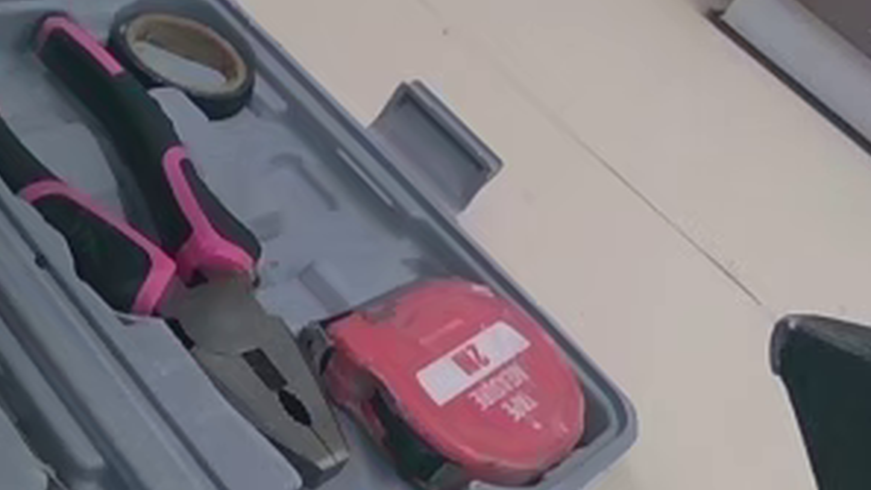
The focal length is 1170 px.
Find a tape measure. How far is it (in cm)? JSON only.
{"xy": [450, 374], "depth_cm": 27.3}
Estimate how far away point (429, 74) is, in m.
0.433
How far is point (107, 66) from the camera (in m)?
0.314
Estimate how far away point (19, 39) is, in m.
0.324
